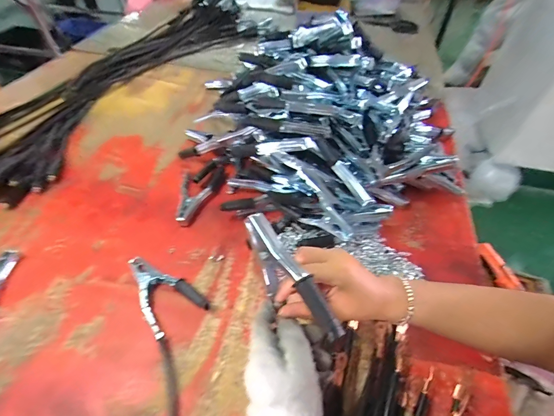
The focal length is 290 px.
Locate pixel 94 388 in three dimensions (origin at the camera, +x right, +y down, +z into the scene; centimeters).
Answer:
(-23.1, 22.8, 37.1)

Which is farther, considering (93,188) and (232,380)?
(93,188)

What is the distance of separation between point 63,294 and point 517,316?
0.600 m

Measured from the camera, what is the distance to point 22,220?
53.6cm

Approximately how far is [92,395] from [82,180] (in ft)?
1.334

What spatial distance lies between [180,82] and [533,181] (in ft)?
6.619

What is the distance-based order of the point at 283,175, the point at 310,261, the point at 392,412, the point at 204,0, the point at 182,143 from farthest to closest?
1. the point at 204,0
2. the point at 182,143
3. the point at 283,175
4. the point at 392,412
5. the point at 310,261

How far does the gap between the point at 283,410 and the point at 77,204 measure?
52.5 centimetres

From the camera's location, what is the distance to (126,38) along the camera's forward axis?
3.715 feet

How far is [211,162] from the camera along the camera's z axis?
59.6cm

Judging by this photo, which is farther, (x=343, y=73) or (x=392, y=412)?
(x=343, y=73)

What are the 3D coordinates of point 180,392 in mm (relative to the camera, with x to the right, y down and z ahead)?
(-119, 227, 362)

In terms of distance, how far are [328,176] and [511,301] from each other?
0.306 metres

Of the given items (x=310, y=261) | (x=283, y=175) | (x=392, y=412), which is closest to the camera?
(x=310, y=261)

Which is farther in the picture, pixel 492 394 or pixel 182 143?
pixel 182 143

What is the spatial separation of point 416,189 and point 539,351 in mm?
326

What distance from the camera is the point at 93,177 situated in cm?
60.4

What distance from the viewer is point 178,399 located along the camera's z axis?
1.170 feet

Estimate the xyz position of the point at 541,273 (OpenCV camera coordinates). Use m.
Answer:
(1.411, 0.349, 1.565)

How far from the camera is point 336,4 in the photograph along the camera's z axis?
51.36 inches

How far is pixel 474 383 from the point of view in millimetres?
372

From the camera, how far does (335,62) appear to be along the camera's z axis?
0.553 m

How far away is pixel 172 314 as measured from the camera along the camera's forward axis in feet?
1.447
